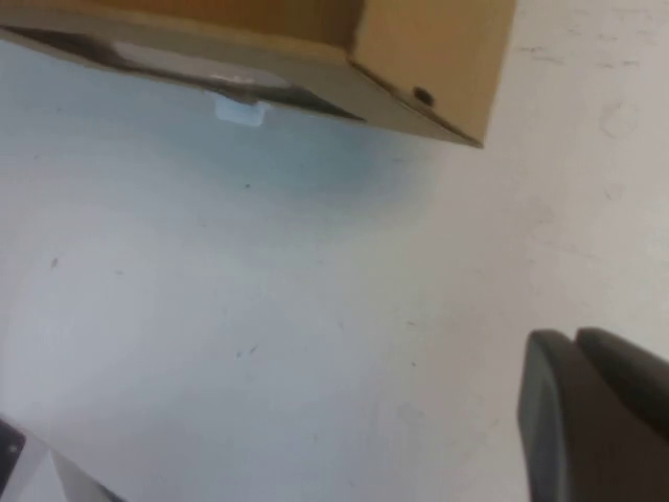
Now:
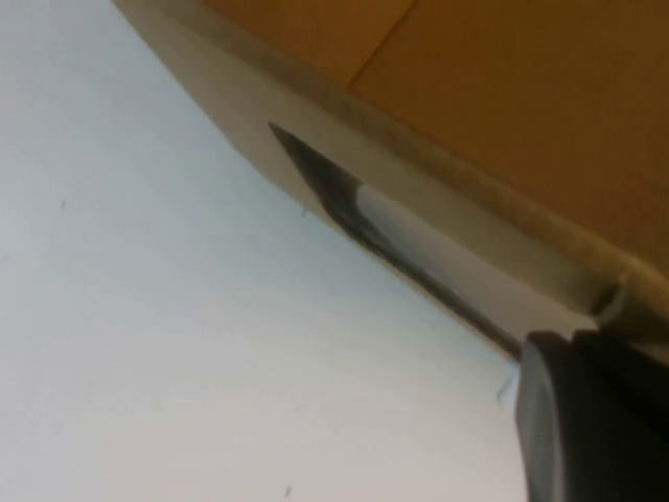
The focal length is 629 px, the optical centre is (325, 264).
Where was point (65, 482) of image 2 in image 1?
[113, 260]
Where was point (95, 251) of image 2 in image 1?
[90, 122]
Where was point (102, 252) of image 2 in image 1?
[95, 120]
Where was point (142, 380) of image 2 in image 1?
[142, 179]
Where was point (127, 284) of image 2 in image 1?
[115, 131]
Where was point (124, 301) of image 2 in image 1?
[117, 141]
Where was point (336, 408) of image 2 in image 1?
[267, 130]
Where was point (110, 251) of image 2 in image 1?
[99, 117]
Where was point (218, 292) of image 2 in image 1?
[173, 104]
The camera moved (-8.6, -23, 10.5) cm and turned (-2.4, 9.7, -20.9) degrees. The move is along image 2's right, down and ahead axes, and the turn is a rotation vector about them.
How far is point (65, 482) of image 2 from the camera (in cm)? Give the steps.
Match in image 1: (113, 260)
Lens distortion: small
Without the rotation = (113, 260) rotated by (2.4, -9.7, 20.9) degrees = (9, 131)
Disparity in y = 131 - 482 = -351 px
Pixels from centre = 131 - 264 = -133 px
Depth = (focal length * move down - pixels from centre * move ahead) / disparity = (629 * (-23) - (-133) * 10.5) / (-351) = (-14467 - (-1396.5)) / (-351) = -13070.5 / (-351) = 37.2 cm
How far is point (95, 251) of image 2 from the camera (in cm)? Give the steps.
Match in image 1: (90, 122)
Lens distortion: small
Without the rotation = (90, 122) rotated by (2.4, -9.7, 20.9) degrees = (37, -19)
Disparity in y = -19 - 251 = -270 px
Pixels from centre = -19 - 264 = -283 px
Depth = (focal length * move down - pixels from centre * move ahead) / disparity = (629 * (-23) - (-283) * 10.5) / (-270) = (-14467 - (-2971.5)) / (-270) = -11495.5 / (-270) = 42.6 cm
